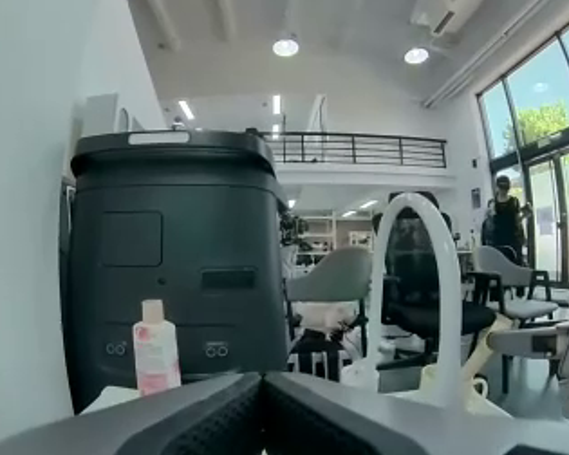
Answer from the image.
Q1. which is deeper the spot at pixel (264, 49) or the pink bottle at (156, 349)
A1. The spot at pixel (264, 49).

Q2. How far from the camera would you say the arched faucet at (448, 297) is?
A2. About 0.18 m.

Q3. closer to camera: the spot at pixel (450, 304) or the spot at pixel (353, 136)?
A3. The spot at pixel (450, 304).

Q4. The spot at pixel (109, 51) — depth?
A4. About 1.79 m.

Q5. The spot at pixel (83, 262) and the spot at pixel (342, 174): which one is nearer to the camera?
A5. The spot at pixel (83, 262).

